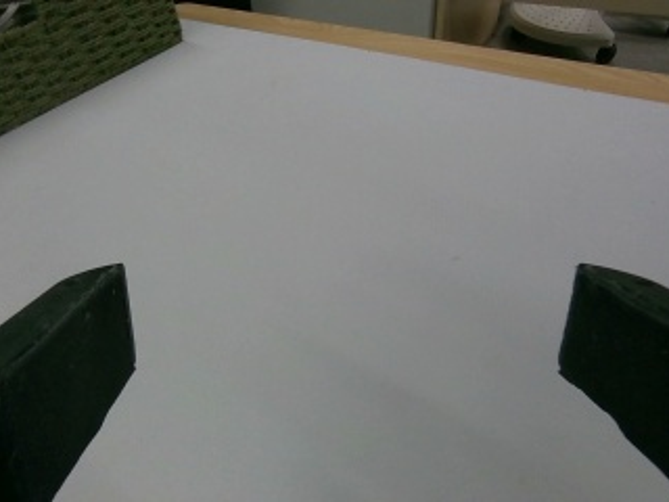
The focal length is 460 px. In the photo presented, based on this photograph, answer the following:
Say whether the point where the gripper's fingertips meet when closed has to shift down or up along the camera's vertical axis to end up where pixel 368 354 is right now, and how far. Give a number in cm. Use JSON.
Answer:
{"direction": "down", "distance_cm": 4.3}

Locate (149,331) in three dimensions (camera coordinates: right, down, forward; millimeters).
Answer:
(-99, 43, 236)

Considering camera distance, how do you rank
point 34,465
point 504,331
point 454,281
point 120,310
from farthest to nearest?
point 454,281 > point 504,331 > point 120,310 > point 34,465

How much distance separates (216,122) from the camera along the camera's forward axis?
1.257 feet

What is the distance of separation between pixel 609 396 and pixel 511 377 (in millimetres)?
126

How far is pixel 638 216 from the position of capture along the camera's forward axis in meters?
0.27

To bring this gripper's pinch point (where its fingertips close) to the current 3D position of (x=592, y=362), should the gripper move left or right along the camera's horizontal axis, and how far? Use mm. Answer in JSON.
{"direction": "right", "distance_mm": 48}

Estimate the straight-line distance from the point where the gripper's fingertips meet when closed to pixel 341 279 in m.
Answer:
0.14

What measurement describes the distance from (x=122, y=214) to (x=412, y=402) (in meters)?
0.23

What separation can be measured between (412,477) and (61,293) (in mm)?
153

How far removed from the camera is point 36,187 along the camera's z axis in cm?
33.6

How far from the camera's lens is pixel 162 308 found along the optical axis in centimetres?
24.6

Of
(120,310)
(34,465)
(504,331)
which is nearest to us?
(34,465)

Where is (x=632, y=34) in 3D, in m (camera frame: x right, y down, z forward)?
(1.132, -0.826, 1.799)

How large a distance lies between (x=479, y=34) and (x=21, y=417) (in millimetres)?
1964

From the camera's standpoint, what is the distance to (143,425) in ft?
0.65

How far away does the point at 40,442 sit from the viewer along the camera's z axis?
2.42 inches

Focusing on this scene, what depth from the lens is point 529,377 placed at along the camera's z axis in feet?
0.68

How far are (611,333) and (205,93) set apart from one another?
41.5 cm

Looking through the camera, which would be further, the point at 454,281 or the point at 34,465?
the point at 454,281

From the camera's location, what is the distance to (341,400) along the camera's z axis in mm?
203

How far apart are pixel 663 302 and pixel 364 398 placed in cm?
14.3

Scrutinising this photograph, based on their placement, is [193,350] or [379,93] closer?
[193,350]

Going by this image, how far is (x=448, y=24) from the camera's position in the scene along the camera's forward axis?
1468mm

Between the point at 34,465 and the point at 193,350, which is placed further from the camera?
the point at 193,350

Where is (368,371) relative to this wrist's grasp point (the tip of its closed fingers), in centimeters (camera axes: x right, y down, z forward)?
(1.4, 5.0, 10.0)

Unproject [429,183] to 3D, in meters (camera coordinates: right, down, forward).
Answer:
(0.063, -0.045, 0.306)
